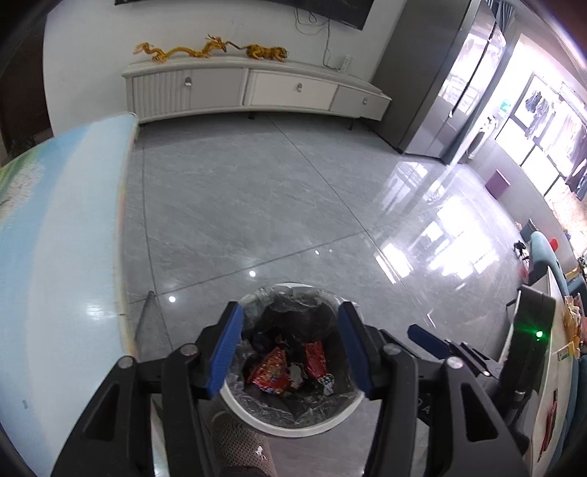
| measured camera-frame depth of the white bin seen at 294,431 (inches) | 9.1 |
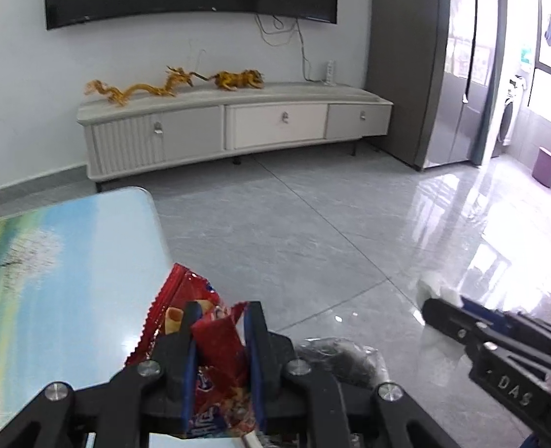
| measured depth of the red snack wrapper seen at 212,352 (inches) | 3.6 |
